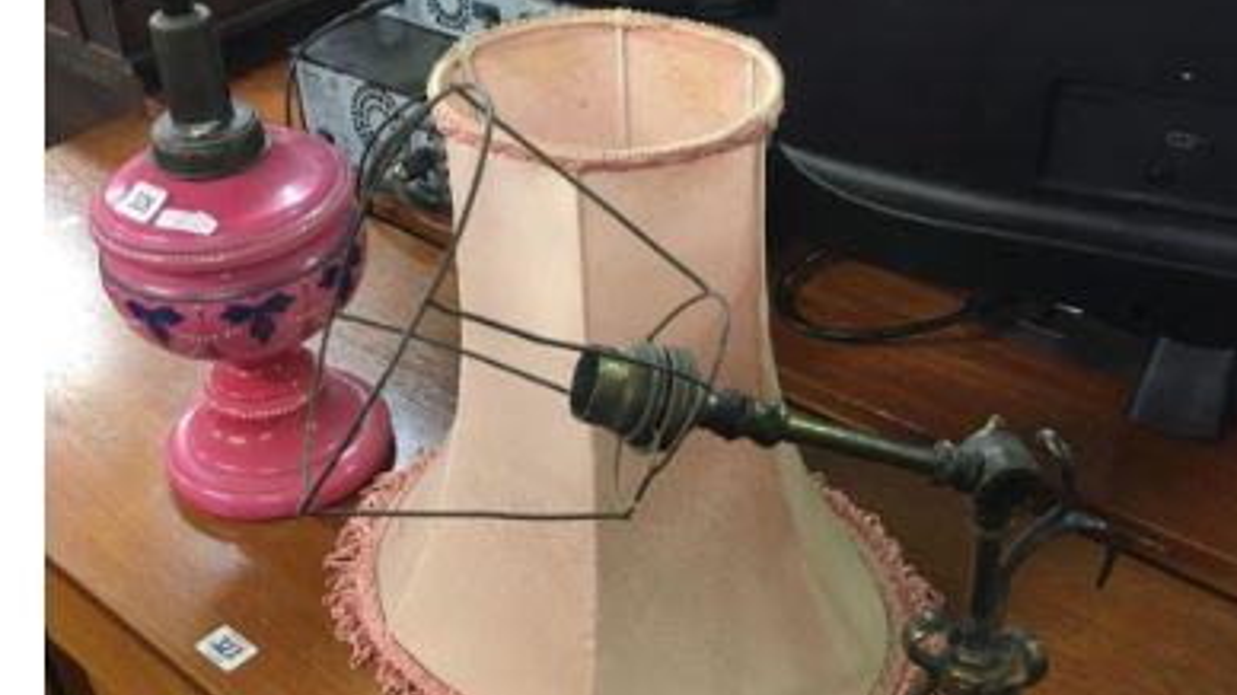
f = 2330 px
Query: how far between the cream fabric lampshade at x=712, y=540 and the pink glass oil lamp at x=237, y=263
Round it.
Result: That's roughly 0.4 meters.
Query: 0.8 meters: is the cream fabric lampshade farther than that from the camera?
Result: Yes.
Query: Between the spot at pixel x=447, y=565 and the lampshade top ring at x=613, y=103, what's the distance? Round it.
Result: Looks like 0.3 meters.
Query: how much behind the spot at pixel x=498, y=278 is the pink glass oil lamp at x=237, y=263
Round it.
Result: Just about 0.2 meters.
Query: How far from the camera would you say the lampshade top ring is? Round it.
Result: The camera is 1.3 meters from the lampshade top ring.
